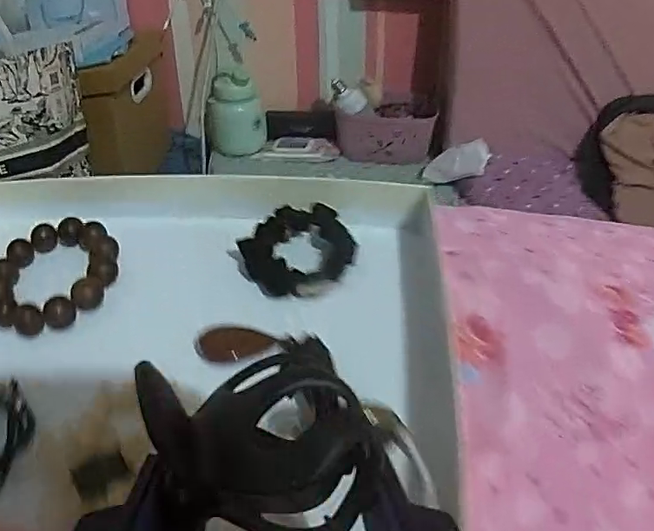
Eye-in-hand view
Estimate the distance from the camera to pixel <377, 504>. I need it in mm. Just the number. -> 97
I need to know if pixel <478, 434> is closer than 350 mm to the camera. -> Yes
need distance pixel <638, 68> to pixel <478, 434>
I need it in mm. Just the number. -> 970
Need depth of pixel <183, 68> from the camera. I need it in mm. Just the number. -> 1022
Report the depth value at pixel <638, 68>. I need it in mm. Just the number. -> 876
Is pixel <113, 527> more distant from the camera than 50 mm? -> Yes
